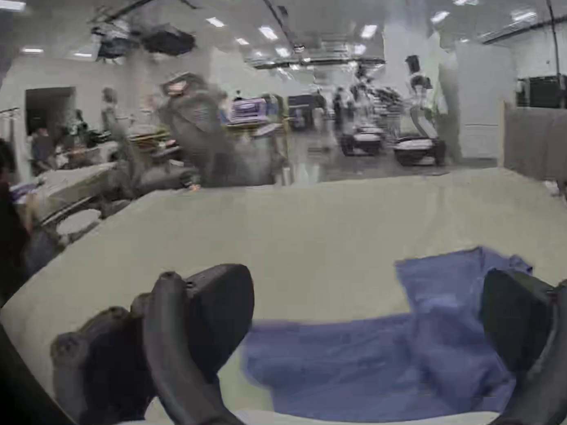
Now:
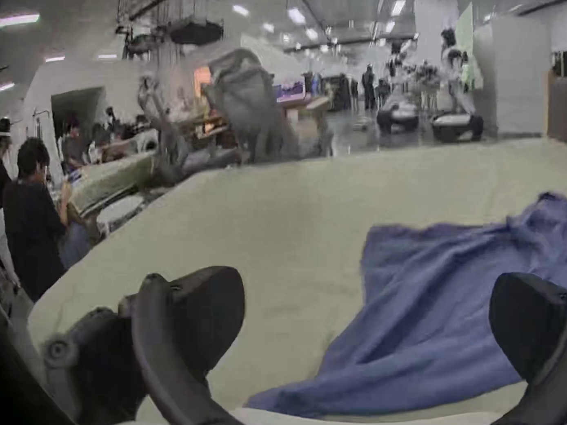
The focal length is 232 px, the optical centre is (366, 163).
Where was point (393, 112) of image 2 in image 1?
[355, 136]
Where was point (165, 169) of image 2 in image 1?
[125, 183]
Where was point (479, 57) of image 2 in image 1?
[444, 83]
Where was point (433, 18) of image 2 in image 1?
[401, 44]
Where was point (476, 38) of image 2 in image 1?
[441, 64]
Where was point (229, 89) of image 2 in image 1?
[178, 113]
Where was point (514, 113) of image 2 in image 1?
[477, 139]
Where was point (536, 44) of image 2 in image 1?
[500, 71]
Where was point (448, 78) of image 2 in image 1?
[411, 103]
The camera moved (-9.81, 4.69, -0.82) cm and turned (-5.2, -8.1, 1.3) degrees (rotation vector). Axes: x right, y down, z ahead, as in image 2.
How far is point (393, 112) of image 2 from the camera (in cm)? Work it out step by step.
Match in image 1: (355, 136)
Lens distortion: small
With the camera's turn undone = (355, 136) rotated by (5.2, 8.1, -1.3) degrees = (387, 114)
Shift in x = 387 - 393 = -6 px, too small to triangulate
Estimated depth ≈ 381.5 cm
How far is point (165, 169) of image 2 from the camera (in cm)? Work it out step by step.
Match in image 1: (125, 183)
Lens distortion: too large to triangulate
Estimated depth ≈ 127.6 cm
